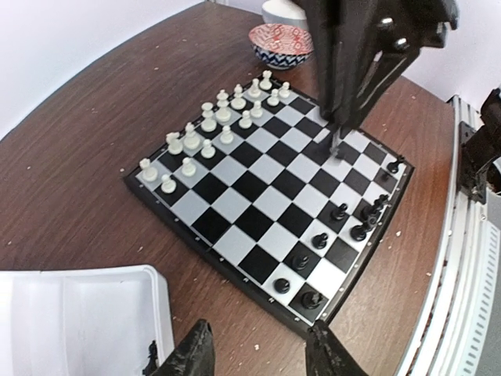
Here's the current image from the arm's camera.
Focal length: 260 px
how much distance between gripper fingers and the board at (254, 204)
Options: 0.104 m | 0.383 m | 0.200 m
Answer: 0.200 m
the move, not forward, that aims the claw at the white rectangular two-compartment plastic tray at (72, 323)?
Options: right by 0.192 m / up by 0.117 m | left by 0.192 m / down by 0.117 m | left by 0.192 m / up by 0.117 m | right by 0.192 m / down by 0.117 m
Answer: left by 0.192 m / down by 0.117 m
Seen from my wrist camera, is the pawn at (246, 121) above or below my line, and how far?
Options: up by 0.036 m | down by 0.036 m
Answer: up by 0.036 m
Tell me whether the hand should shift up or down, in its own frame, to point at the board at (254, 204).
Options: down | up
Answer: down
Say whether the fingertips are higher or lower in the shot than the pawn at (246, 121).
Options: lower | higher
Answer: lower
